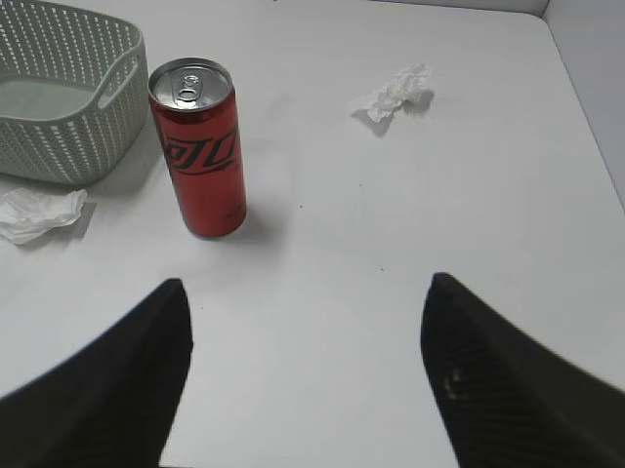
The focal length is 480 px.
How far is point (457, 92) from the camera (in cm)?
52.4
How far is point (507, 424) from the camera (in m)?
0.08
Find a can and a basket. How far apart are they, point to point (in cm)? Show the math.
Can: at (191, 90), depth ≈ 29.9 cm
Basket: at (72, 62), depth ≈ 49.0 cm
Difference across the image ≈ 18.5 cm
Depth difference = 49.0 - 29.9 = 19.1 cm
Total distance = √(difference across the image² + depth difference²) = √(18.5² + 19.1²) = 26.6 cm
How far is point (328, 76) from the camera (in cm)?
53.5
